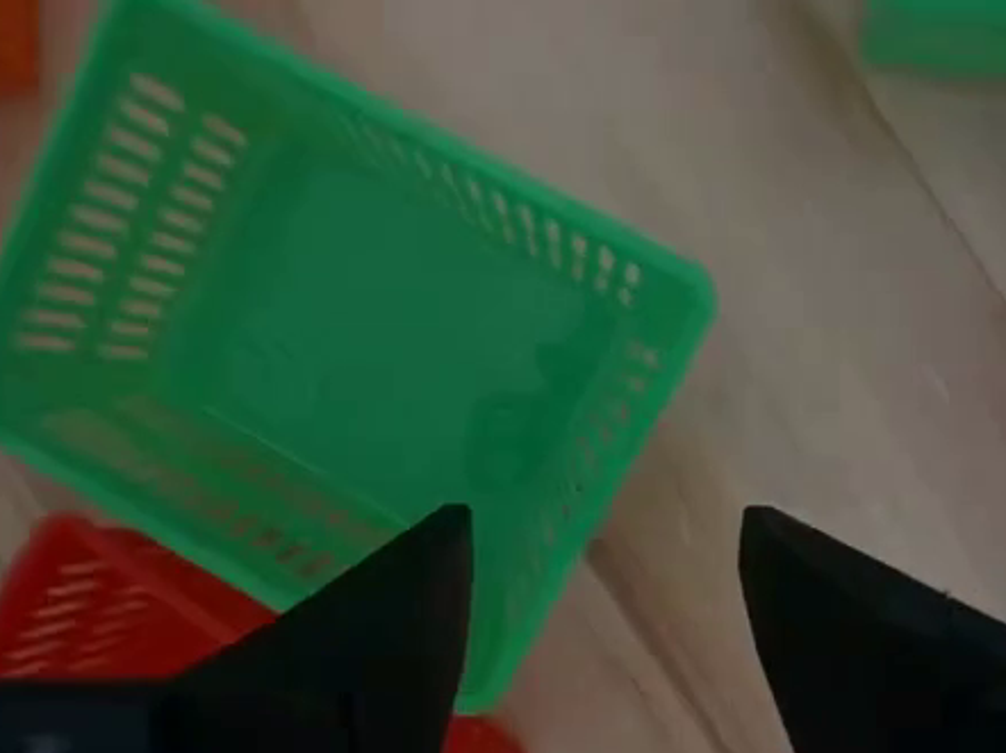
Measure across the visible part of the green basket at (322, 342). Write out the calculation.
Physical span ≈ 15.1 cm
Opposite edges: (25, 189), (608, 503)
Apparent span = √((608 − 25)² + (503 − 189)²) = 662 px
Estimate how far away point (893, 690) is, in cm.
6.9
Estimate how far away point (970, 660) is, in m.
0.063
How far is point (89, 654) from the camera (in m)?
0.205
